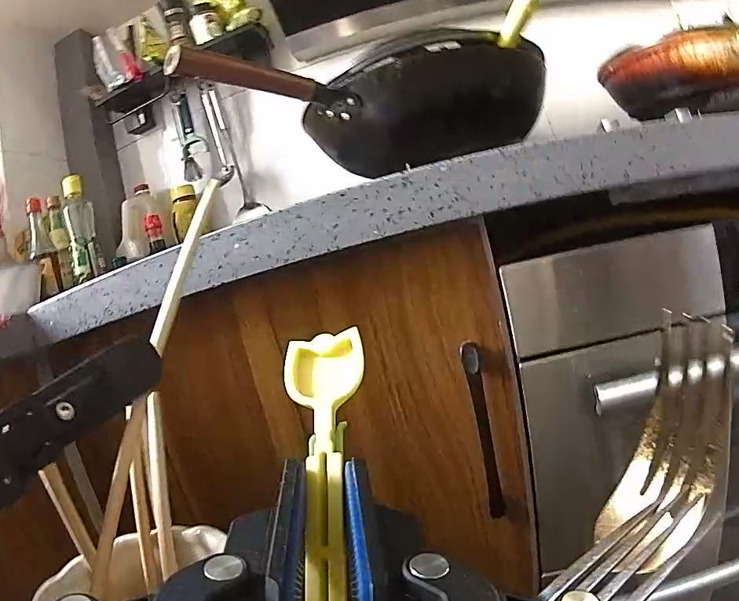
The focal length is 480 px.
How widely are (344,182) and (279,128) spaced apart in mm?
183

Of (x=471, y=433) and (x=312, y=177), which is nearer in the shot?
(x=471, y=433)

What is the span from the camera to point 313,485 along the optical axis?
4.36 inches

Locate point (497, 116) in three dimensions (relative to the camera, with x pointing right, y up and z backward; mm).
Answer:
(163, 232, -563)

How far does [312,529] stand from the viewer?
0.330 feet

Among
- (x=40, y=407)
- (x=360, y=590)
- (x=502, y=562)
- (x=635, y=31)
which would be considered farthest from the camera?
(x=635, y=31)

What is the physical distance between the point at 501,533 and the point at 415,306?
21.6 cm

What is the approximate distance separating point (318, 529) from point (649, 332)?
350mm

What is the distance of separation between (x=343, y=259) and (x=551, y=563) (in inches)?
13.19

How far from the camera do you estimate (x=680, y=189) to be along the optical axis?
1.404 ft

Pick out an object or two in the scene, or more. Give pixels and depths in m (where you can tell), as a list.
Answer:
- forks (665, 464)
- yellow utensil (325, 551): 0.097 m

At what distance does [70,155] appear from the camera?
94.5 centimetres

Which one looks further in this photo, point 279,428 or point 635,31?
point 635,31

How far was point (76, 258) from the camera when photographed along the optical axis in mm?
712

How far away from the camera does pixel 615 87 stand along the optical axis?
642 mm

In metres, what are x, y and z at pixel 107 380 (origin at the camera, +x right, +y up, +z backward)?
(-0.077, -0.022, -0.127)

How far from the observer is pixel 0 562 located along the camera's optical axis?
30.8cm

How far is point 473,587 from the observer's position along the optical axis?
7.1 centimetres
